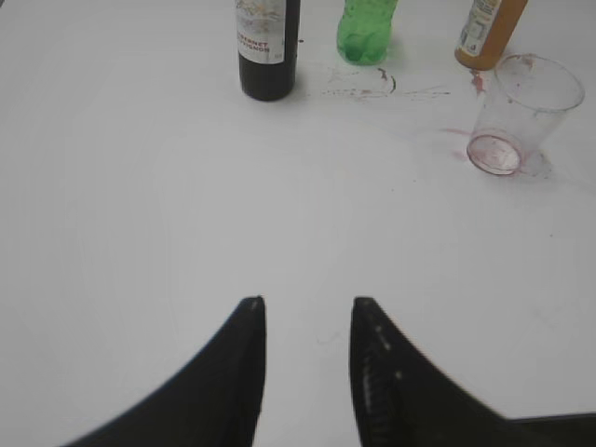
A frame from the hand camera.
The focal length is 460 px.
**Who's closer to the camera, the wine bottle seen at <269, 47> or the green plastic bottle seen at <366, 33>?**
The wine bottle sits closer.

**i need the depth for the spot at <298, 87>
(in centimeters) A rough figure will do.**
Maybe 53 centimeters.

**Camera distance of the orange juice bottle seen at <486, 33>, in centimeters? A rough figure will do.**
Roughly 53 centimeters from the viewpoint.

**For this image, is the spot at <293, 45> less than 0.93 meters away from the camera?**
yes

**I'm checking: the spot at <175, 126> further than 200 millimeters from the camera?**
yes

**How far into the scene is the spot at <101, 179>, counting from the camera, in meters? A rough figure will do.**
The depth is 0.42 meters.

